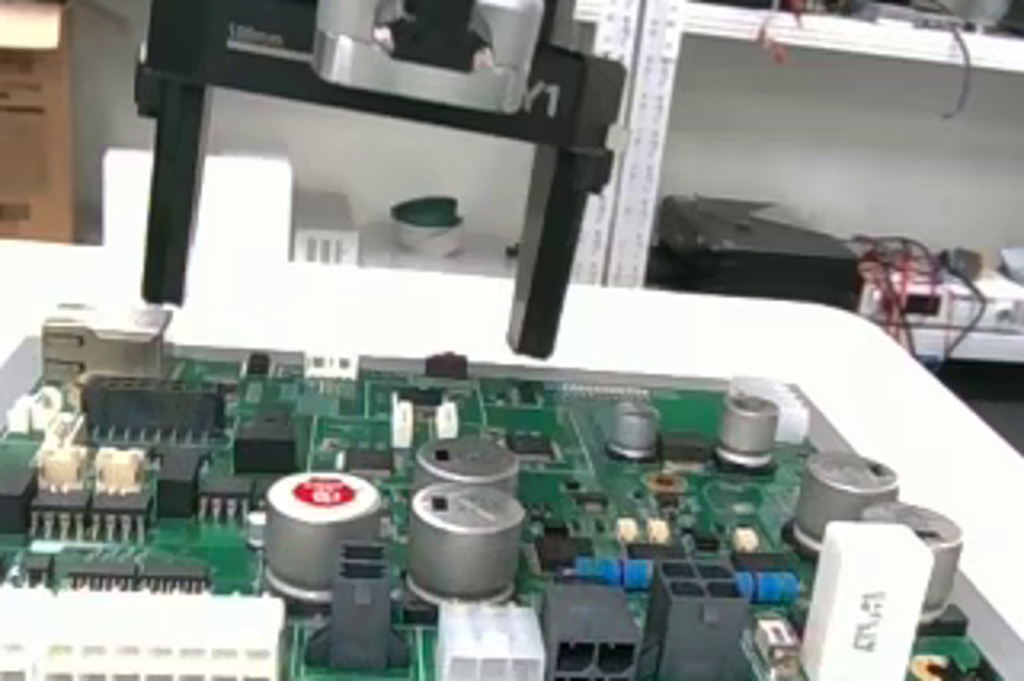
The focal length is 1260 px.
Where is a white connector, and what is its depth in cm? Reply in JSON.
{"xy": [475, 660], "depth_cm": 18.0}
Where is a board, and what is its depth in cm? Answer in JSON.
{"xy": [571, 474], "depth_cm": 26.9}
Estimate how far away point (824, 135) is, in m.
3.106
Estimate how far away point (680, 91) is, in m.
2.990
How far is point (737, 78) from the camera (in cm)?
300.7
